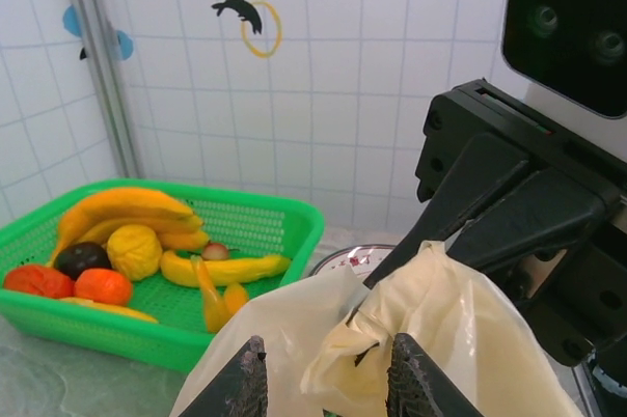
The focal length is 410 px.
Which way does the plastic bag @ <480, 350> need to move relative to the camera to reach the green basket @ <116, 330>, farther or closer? farther
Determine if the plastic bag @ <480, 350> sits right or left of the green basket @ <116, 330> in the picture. right
